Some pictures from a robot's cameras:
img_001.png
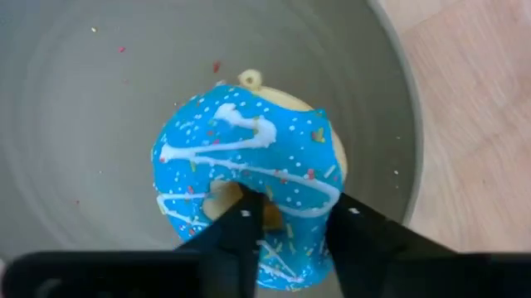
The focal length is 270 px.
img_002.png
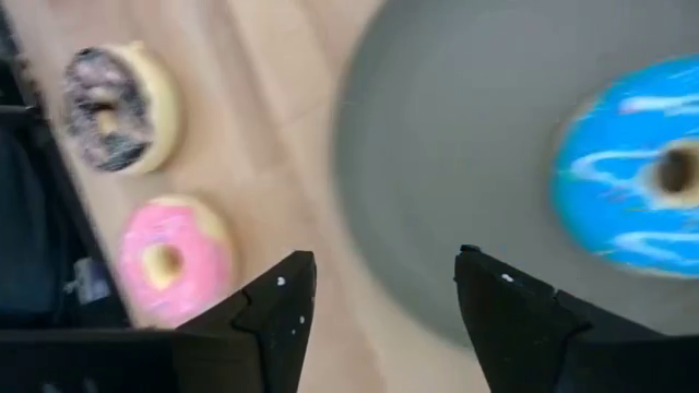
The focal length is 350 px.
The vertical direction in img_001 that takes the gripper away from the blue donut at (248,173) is down.
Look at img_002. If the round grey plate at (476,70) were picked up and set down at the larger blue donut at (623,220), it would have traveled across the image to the right.
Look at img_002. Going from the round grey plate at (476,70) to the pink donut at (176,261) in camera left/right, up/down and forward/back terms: 6.9 inches left, 4.0 inches down and 2.8 inches forward.
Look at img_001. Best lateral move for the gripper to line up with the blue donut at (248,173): left.
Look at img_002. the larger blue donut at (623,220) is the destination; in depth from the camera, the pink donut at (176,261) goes closer
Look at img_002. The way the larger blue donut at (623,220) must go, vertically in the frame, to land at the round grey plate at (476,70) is up.
